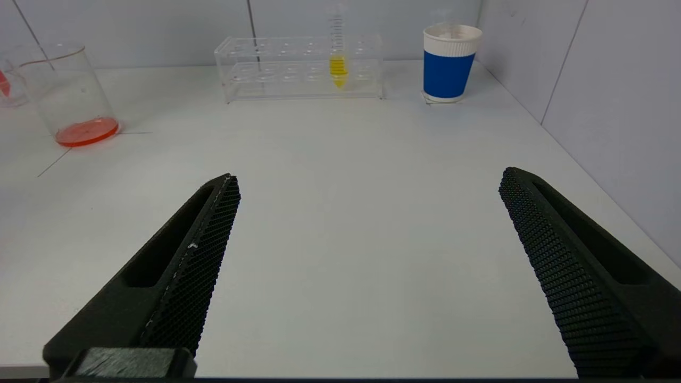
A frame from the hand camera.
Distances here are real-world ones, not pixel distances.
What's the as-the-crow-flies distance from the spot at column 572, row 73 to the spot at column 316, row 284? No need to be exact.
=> 14 inches
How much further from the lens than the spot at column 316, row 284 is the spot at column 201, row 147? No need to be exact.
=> 6 inches
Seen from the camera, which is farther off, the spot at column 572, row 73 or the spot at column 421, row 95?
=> the spot at column 421, row 95
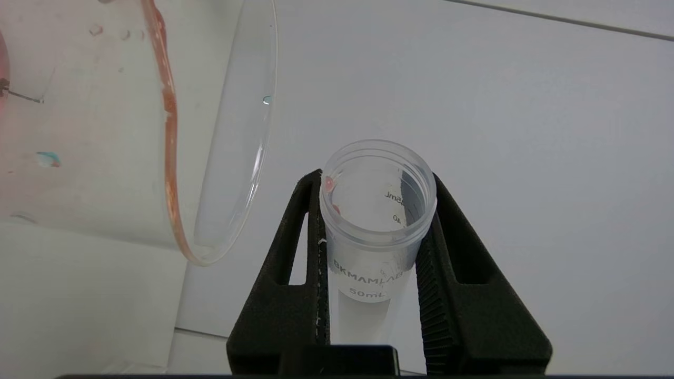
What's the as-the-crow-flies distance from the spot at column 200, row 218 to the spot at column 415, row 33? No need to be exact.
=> 12 inches
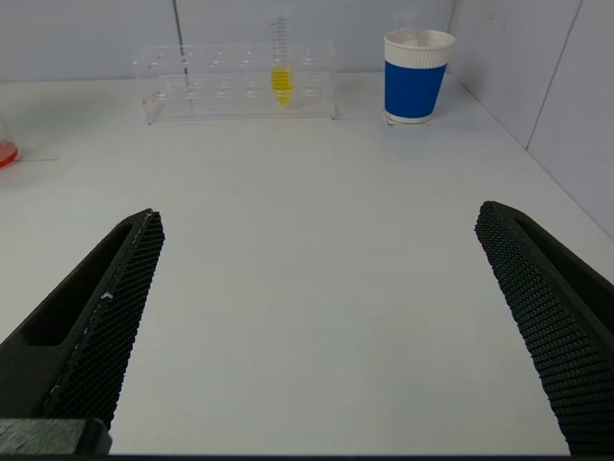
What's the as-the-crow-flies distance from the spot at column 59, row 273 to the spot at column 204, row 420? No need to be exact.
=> 7 inches
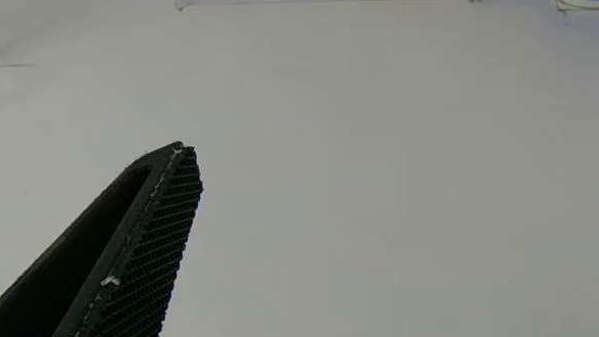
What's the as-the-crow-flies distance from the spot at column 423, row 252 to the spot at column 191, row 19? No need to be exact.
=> 12 inches
